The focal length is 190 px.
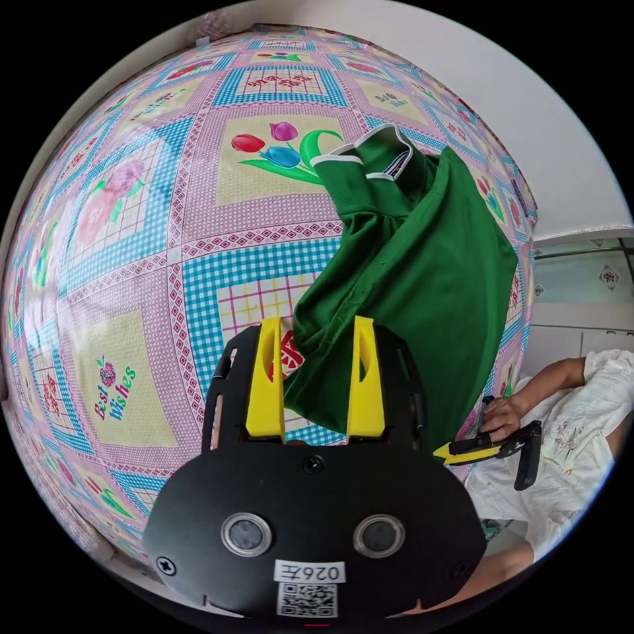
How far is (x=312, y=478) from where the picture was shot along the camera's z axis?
4.2 centimetres

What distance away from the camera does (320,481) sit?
4.1cm

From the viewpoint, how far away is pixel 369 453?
0.158 feet

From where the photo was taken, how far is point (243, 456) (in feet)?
0.151

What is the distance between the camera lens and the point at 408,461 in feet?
0.146

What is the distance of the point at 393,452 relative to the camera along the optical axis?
1.89 inches

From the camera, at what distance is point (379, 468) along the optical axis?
0.044 metres

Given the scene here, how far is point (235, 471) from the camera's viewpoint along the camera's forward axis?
0.137ft

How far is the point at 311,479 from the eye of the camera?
4.2 centimetres
